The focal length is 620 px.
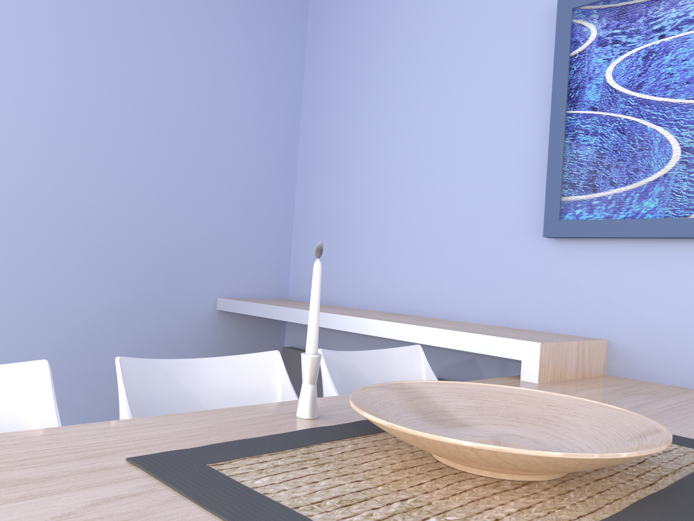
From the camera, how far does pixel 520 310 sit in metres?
2.41

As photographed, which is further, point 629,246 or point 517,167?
point 517,167

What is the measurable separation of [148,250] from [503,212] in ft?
5.36

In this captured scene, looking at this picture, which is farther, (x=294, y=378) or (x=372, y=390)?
(x=294, y=378)

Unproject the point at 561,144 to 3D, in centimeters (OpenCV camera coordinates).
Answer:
(79, -43, 226)

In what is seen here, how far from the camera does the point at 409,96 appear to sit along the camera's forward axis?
292 centimetres

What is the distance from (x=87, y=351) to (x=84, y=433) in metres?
1.89

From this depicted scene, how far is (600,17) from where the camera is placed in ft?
7.16

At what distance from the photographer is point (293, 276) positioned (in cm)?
346

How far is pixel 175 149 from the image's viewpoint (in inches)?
118

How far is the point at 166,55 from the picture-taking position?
2.94 meters

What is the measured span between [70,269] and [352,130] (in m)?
1.51

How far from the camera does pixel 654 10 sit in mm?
2050

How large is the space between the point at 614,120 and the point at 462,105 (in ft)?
2.38

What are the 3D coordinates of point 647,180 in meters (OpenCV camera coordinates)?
(0.99, -0.26, 2.03)

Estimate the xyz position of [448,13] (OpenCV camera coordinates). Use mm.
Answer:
(458, -1111, 2776)

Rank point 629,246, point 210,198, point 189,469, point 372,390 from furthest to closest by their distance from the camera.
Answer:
point 210,198
point 629,246
point 372,390
point 189,469

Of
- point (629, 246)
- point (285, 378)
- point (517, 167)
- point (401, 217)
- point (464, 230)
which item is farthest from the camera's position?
point (401, 217)

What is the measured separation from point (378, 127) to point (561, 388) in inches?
67.0

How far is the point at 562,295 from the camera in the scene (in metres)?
2.29

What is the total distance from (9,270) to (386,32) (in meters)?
2.04

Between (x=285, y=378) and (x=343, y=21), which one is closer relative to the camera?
(x=285, y=378)

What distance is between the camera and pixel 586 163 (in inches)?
86.0
